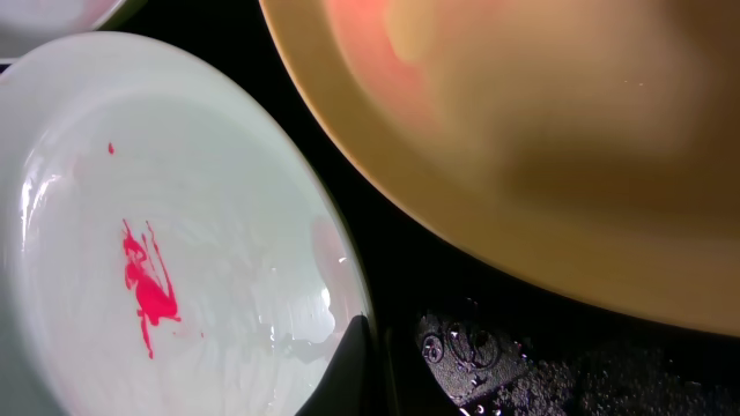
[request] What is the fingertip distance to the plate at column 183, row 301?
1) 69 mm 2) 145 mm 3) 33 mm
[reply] 1) 69 mm
